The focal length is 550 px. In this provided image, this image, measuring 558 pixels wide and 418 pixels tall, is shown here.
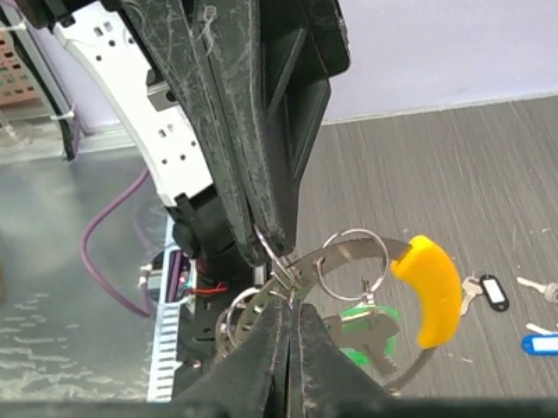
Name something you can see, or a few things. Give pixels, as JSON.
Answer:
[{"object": "green-tagged key", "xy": [364, 328]}, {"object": "curved yellow tag", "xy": [428, 290]}, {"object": "keyring", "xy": [350, 258]}]

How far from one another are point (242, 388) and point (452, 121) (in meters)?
0.773

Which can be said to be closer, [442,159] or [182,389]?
[182,389]

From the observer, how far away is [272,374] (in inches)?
3.61

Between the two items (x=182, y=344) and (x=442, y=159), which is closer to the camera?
(x=182, y=344)

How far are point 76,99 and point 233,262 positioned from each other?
41.0cm

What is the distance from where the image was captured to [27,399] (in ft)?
1.948

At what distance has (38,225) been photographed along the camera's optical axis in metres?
0.775

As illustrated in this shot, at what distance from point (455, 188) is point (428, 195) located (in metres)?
0.036

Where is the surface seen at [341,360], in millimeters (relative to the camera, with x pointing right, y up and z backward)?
(11, -28, -98)

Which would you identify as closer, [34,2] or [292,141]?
[292,141]

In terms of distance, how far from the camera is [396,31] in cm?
79.4

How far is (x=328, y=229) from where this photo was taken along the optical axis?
2.288 ft

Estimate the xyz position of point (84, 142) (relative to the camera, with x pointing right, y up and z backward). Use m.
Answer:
(-0.306, 0.103, -0.882)

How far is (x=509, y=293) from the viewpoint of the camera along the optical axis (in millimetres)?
595

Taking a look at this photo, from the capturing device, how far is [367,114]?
0.897 meters

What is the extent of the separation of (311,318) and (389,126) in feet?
2.359

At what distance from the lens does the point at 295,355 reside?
0.102 m
